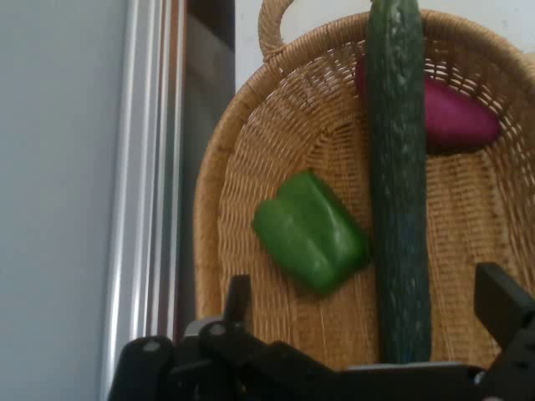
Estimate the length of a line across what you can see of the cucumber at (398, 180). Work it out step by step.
Physical size ≈ 3.5 cm
Edge pixels: (370, 182), (425, 180)
Apparent size = √((425 − 370)² + (182 − 180)²) = 55 px
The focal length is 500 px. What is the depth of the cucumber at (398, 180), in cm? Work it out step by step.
Distance from the camera = focal length × physical size ÷ apparent size = 500 × 3.5 ÷ 55 = 31.8 cm
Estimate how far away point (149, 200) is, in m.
0.610
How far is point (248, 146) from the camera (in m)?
0.420
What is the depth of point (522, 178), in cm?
34.4
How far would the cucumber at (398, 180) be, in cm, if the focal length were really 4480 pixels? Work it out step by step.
Distance from the camera = focal length × physical size ÷ apparent size = 4480 × 3.5 ÷ 55 = 285.1 cm
